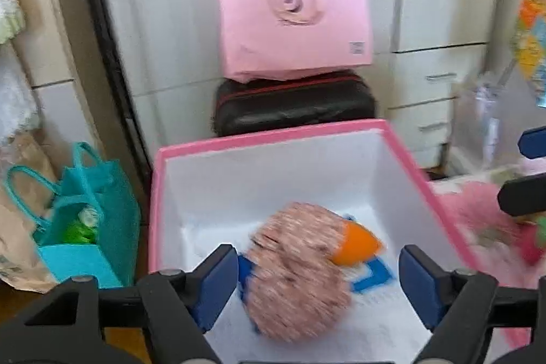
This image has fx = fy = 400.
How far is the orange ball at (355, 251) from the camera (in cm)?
33.8
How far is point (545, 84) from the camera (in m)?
0.802
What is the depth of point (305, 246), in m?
0.301
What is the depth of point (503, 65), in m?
1.126
